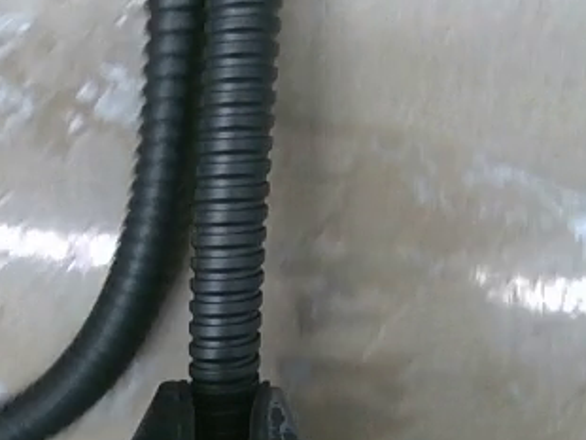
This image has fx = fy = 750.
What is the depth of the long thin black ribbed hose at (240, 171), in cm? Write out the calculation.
Physical size ≈ 1.2 cm
Endpoints: (197, 169), (267, 173)
Apparent size = √((267 - 197)² + (173 - 169)²) = 70 px
Depth = focal length · physical size / apparent size = 750 · 1.2 / 70 = 12.9 cm
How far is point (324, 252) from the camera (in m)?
0.159
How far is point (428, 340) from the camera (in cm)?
16.1
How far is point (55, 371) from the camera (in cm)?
17.2
